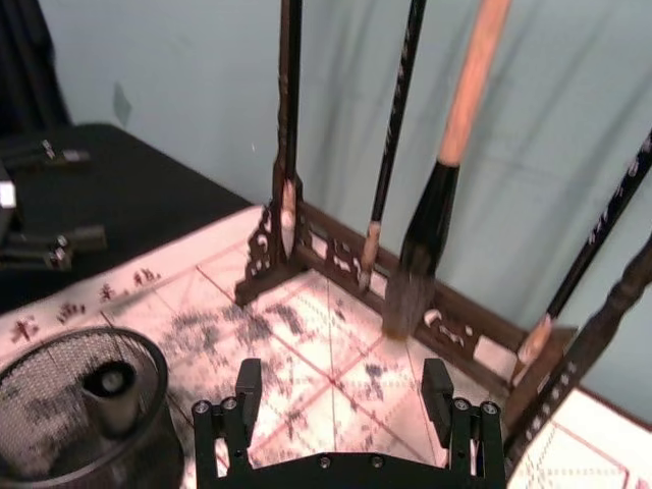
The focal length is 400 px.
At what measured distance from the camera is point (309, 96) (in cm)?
41.4

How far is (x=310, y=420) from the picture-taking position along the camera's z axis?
0.309m

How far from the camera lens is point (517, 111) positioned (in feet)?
0.963

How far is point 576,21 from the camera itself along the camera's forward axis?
0.258 m

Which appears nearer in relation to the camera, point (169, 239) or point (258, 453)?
point (258, 453)

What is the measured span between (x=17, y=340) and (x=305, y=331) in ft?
0.855

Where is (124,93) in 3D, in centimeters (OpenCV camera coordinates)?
(-33.2, -25.4, 66.5)

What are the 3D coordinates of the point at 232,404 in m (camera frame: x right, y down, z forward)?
(-0.031, 0.055, 0.138)

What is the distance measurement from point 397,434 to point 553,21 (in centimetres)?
31.0

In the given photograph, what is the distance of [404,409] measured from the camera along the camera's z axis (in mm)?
323

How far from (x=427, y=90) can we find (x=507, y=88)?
2.46 inches

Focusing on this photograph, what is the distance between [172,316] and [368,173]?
238mm

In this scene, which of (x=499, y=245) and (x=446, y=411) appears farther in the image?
(x=499, y=245)

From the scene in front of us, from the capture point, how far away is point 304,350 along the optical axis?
14.35 inches

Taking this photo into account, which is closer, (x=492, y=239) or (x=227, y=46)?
(x=492, y=239)

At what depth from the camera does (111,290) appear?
0.413 m

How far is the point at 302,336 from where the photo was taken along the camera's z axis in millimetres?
378
